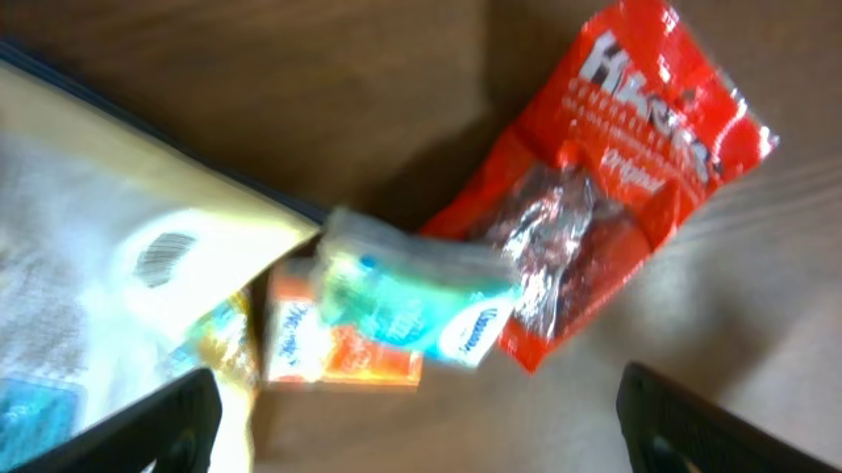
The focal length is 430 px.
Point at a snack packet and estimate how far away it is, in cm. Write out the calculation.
Location: (638, 133)
Endpoints: (525, 112), (653, 249)
Size in pixels = √((653 - 525)² + (249 - 112)²) = 187 px
Physical size ≈ 8.6 cm
Distance from the camera = focal length · physical size / size in pixels = 430 · 8.6 / 187 = 19.8 cm
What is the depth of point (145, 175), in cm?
14.2
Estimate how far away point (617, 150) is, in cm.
18.2
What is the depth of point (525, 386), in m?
0.257
